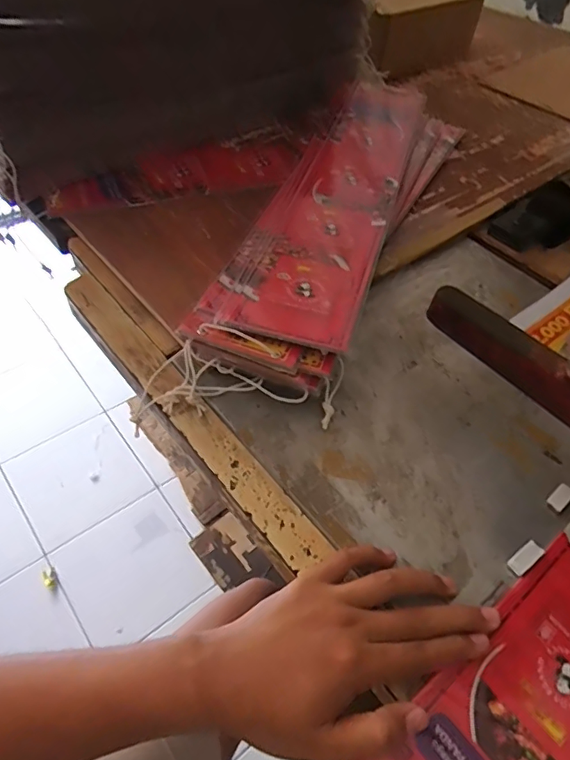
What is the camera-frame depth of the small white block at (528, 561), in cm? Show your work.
Opposite edges: (538, 545), (511, 572)
Actual span across the view ≈ 2.8 cm
Span in pixels = √((538 − 511)² + (572 − 545)²) = 38 px
Focal length ≈ 510 px
Distance = focal length × actual span / span in pixels = 510 × 2.8 / 38 = 37.6 cm
